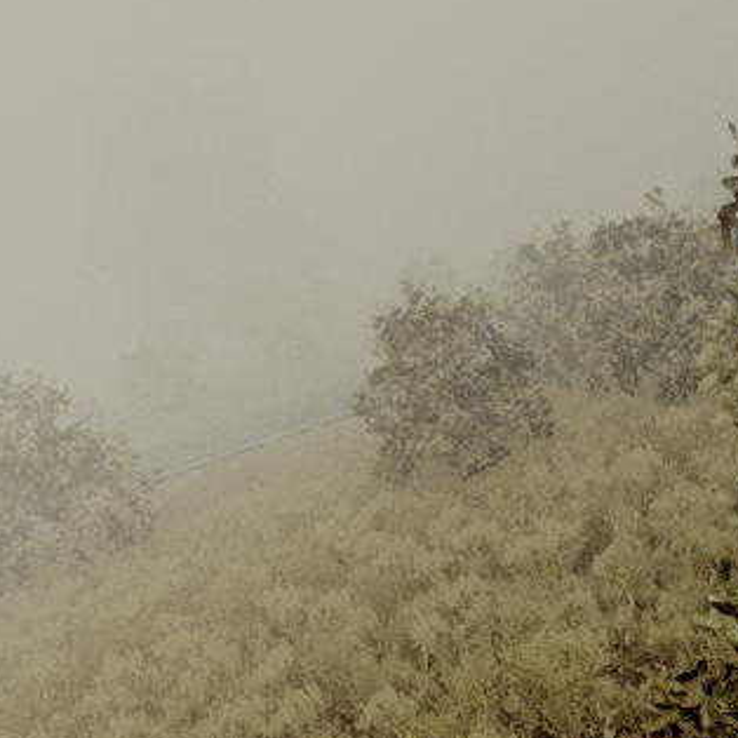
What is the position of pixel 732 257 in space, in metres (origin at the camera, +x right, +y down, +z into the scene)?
(5.39, -1.61, 10.94)

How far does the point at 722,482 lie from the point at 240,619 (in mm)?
5723

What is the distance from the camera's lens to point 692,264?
1073cm

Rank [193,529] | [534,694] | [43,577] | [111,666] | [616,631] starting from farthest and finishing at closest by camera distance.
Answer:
[43,577], [193,529], [111,666], [616,631], [534,694]

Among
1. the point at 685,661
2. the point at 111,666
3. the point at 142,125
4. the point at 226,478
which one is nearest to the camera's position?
the point at 685,661

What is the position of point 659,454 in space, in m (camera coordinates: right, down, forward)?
(3.57, 1.07, 8.88)

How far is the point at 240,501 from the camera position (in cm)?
1351

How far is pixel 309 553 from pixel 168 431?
20529mm

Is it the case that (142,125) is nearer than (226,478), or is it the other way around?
(226,478)

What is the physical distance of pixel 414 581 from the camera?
326 inches

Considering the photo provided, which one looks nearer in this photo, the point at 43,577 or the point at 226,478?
the point at 43,577

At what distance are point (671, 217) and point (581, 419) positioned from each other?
10.9 ft

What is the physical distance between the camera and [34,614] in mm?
10753

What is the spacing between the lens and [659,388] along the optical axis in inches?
414

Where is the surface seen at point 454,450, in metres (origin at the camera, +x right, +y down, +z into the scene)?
(1.43, 1.37, 12.14)

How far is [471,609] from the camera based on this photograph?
6973 millimetres

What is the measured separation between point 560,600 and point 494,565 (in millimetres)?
1311

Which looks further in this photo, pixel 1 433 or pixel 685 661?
pixel 1 433

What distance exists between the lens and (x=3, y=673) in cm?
985

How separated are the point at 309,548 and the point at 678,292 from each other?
643 cm
